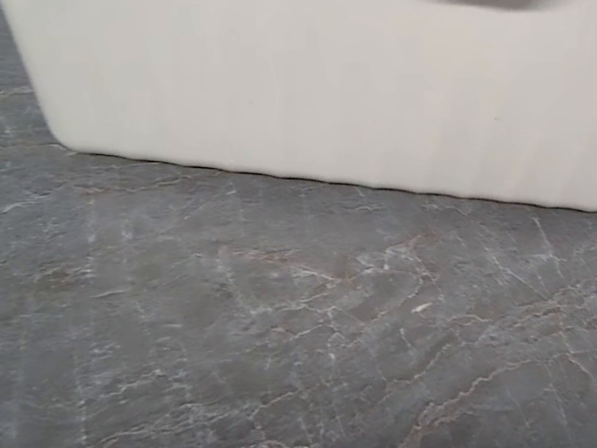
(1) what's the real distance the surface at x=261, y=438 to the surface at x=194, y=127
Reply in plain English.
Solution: Best guess: 120 millimetres.
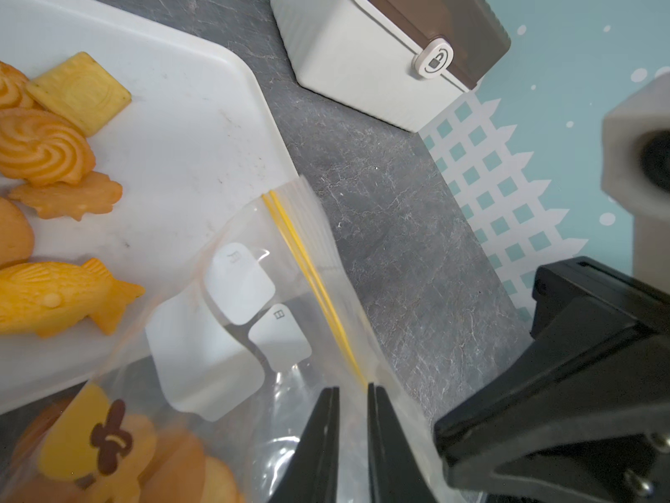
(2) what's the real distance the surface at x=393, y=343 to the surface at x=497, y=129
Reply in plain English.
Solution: Best guess: 489 millimetres.
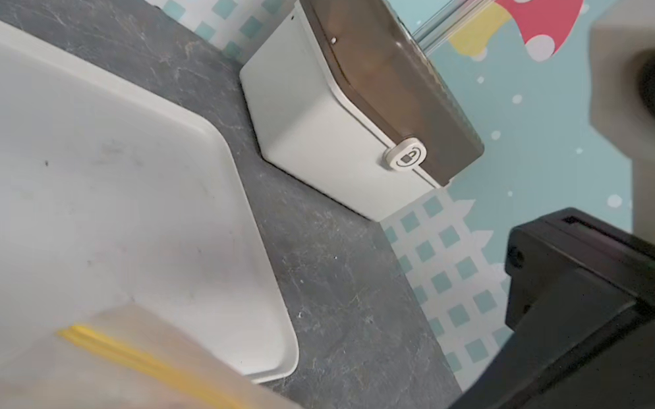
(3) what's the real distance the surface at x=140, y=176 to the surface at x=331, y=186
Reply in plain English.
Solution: Best guess: 333 millimetres.
